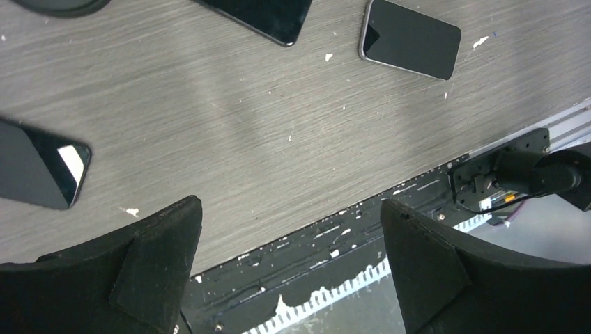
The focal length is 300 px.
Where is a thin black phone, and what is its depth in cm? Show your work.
Pixel: (44, 158)
Opposite edges: (28, 202), (47, 132)
Apparent size = √((47 − 28)² + (202 − 132)²) = 73 px
True size ≈ 7.1 cm
Distance = focal length × true size ÷ apparent size = 300 × 7.1 ÷ 73 = 29.2 cm
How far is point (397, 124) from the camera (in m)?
0.405
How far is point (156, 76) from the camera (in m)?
0.304
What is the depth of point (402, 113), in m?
0.404
